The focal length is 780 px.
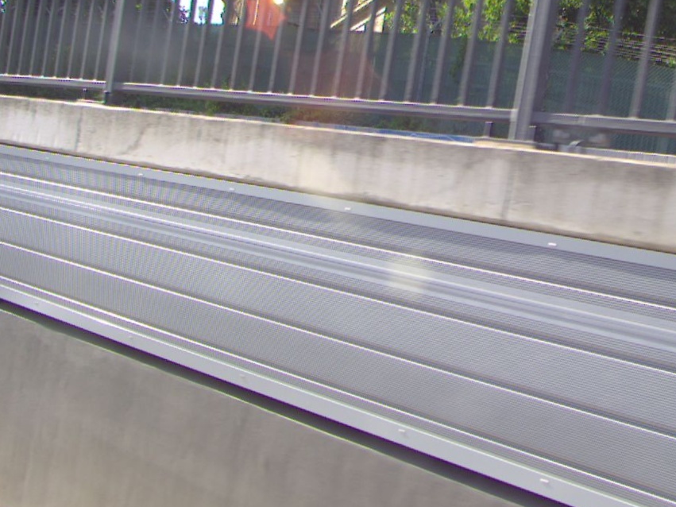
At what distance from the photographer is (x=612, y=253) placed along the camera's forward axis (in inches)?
89.7

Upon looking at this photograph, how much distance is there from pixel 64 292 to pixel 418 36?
2.11 meters

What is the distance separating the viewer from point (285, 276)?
3.05 m

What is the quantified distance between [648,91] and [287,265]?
1.45m

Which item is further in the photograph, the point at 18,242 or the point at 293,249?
the point at 18,242

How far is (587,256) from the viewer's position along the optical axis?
2.24 metres

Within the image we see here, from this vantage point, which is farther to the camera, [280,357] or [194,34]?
[194,34]

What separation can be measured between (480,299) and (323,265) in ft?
2.21

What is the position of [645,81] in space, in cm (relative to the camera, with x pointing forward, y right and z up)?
(230, 94, 52)

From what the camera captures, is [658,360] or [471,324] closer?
[658,360]

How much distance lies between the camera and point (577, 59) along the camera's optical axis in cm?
252

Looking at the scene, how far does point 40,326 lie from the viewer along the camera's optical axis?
14.0 ft

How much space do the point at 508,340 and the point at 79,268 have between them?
2327 mm

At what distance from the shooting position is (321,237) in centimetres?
296

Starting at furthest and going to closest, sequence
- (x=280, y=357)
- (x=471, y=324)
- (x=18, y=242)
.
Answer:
(x=18, y=242)
(x=280, y=357)
(x=471, y=324)

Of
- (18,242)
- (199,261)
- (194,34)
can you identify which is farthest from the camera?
(18,242)

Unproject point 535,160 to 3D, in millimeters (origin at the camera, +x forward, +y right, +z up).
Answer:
(2434, 626, 287)

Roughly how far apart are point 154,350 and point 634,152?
921 cm

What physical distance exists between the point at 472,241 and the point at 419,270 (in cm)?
23

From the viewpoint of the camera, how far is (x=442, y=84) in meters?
2.93

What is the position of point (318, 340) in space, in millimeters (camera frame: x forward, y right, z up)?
(2906, -59, -303)

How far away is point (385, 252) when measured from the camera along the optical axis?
9.04 feet

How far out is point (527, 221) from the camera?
2443 millimetres
